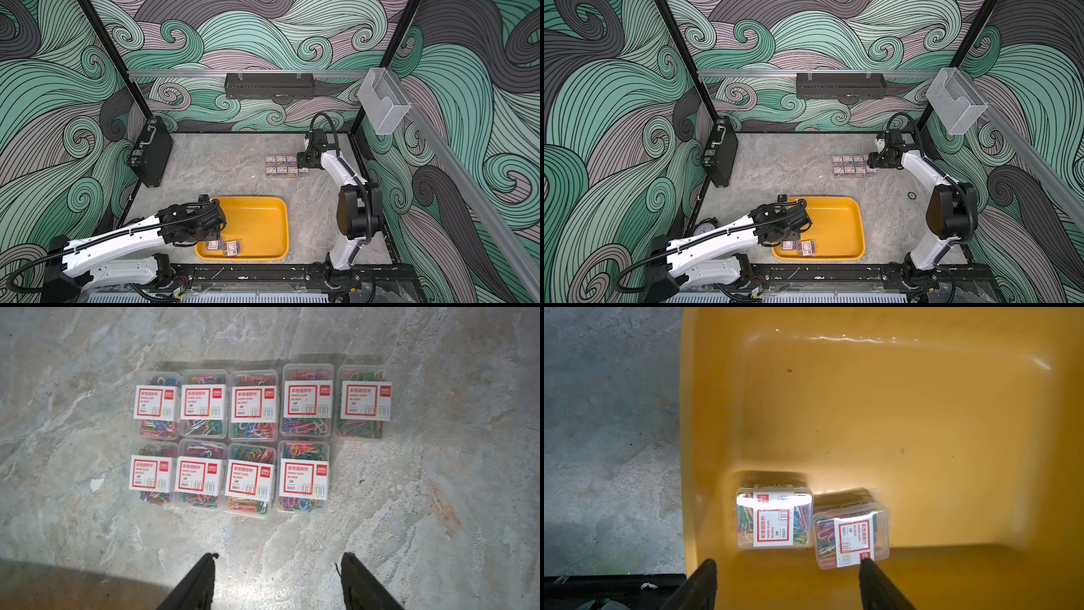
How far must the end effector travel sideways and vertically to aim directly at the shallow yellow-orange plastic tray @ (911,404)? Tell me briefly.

Go 0.122 meters to the right and 0.033 meters up.

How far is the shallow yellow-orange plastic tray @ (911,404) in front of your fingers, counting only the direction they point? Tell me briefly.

0.137 meters ahead.

